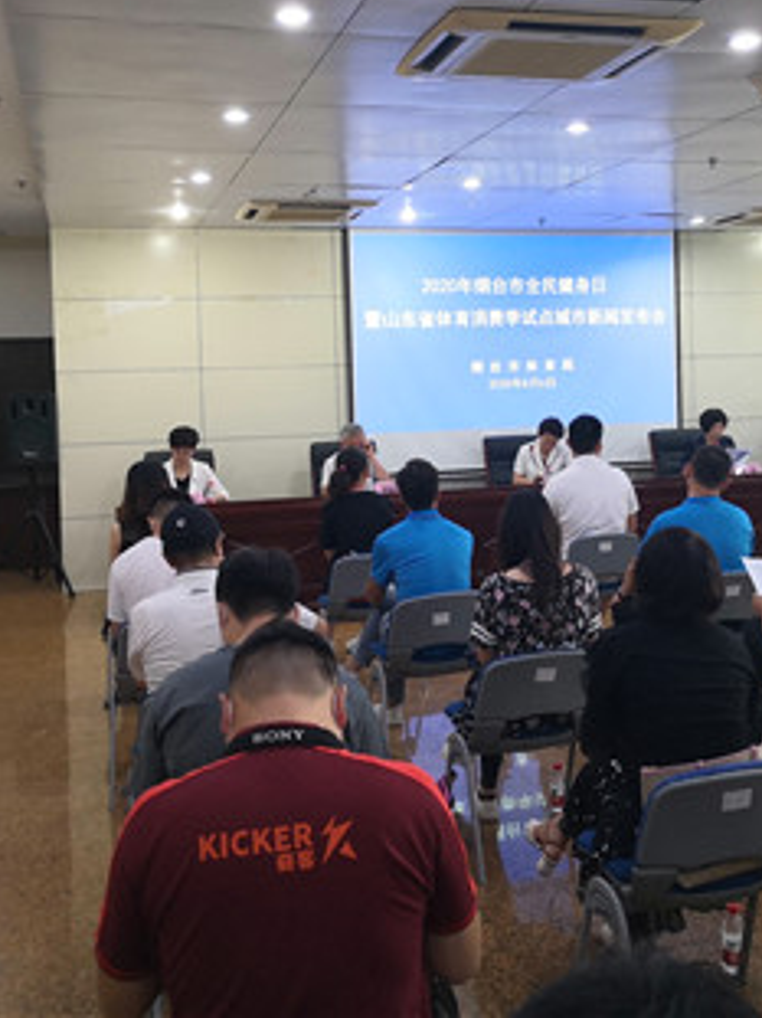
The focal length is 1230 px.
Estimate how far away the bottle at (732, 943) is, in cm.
337.0
